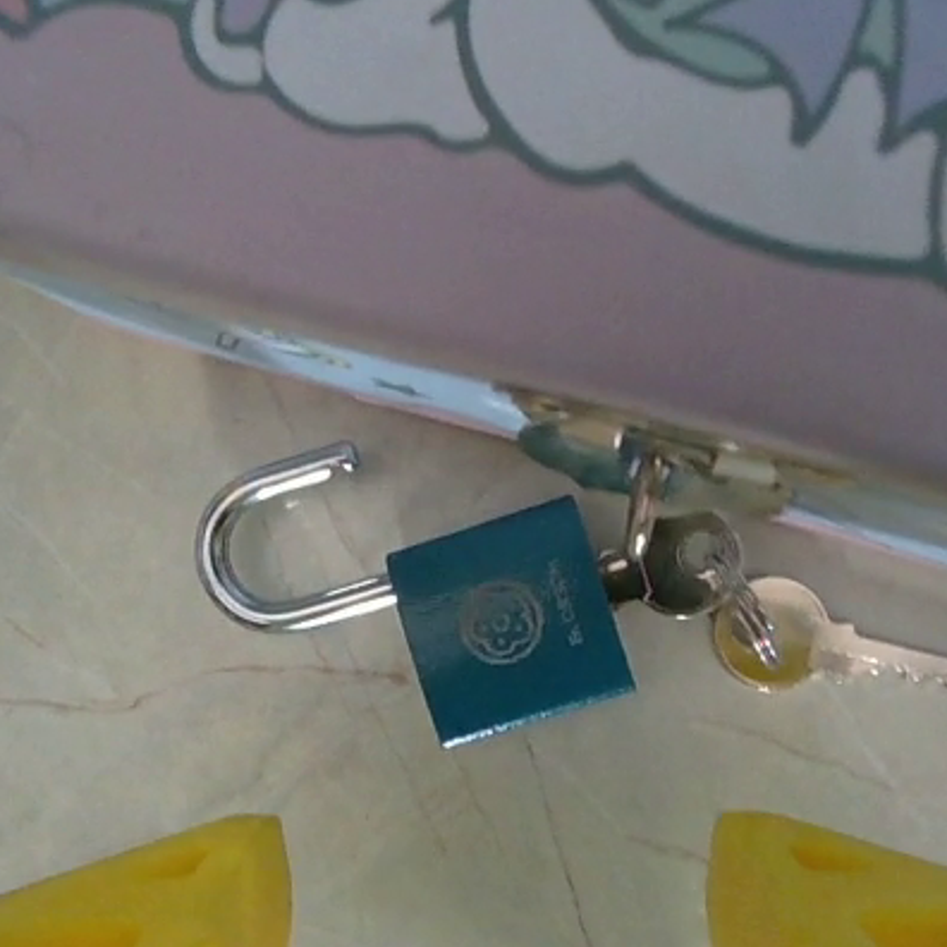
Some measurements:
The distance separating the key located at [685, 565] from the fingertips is 0.04m.
